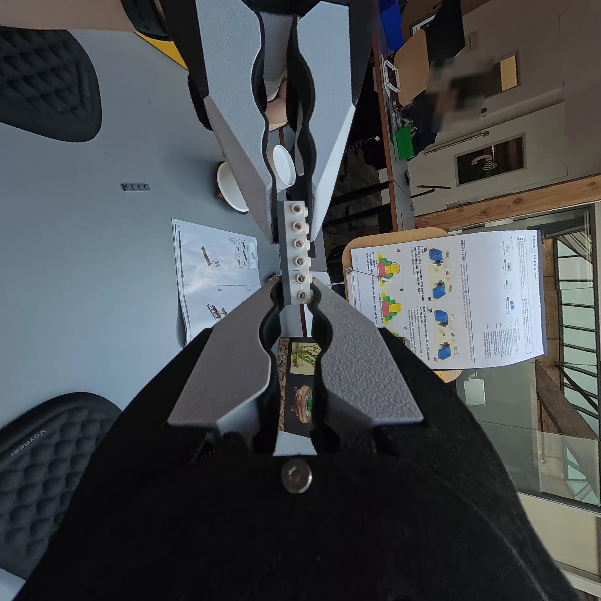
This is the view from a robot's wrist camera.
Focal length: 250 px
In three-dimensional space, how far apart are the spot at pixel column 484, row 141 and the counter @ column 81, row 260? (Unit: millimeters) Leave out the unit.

5097

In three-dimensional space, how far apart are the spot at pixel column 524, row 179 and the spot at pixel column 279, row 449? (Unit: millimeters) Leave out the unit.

4870

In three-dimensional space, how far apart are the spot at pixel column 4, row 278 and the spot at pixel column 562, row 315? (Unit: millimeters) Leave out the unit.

4998

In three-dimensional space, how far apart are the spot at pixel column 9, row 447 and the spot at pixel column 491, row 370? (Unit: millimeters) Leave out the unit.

4648

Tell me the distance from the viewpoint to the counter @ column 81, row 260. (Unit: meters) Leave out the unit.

0.280

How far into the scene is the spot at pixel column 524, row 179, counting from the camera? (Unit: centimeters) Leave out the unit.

357.2

